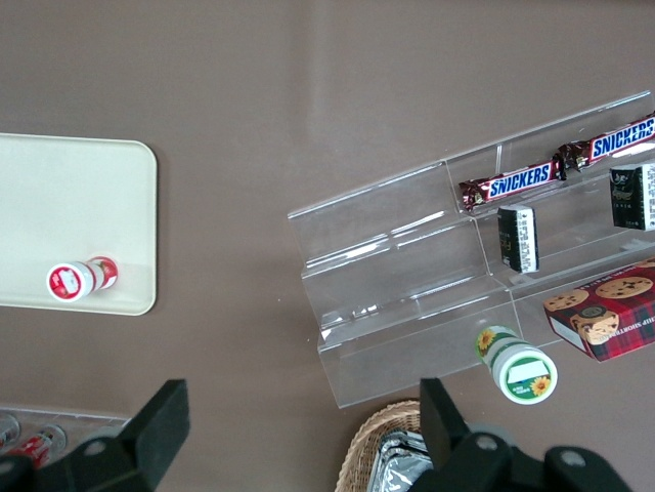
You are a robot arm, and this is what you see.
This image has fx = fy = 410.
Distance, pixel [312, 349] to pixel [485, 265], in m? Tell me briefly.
About 0.285 m.

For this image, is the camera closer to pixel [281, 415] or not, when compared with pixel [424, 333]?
no

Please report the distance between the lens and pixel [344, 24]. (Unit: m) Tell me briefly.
Estimated at 0.548 m.

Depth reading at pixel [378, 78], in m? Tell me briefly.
I'd estimate 0.557 m.

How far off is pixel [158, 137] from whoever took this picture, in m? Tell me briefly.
Looks like 0.584 m.

